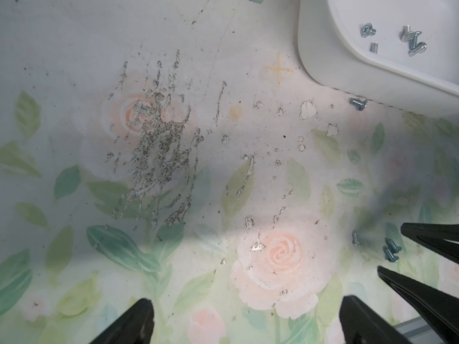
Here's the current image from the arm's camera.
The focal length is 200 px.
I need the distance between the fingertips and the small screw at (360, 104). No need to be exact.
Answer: 225 millimetres.
